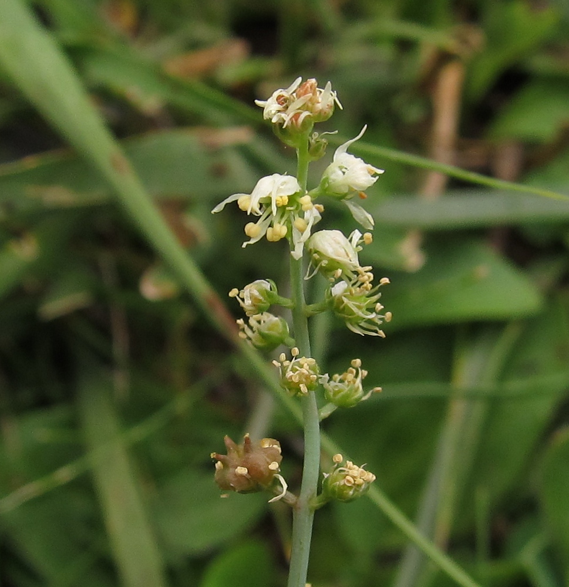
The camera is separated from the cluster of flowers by 70 mm.
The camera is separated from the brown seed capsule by 72 mm.
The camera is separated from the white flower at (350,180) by 71 mm.
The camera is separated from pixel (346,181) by 71 mm.
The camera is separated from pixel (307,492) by 71 mm.
